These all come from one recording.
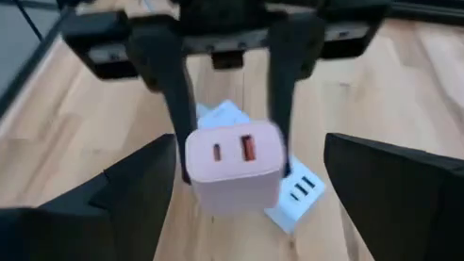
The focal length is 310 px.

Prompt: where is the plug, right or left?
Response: right

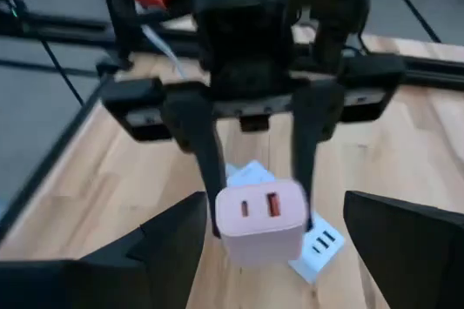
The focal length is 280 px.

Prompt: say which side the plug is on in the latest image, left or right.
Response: right

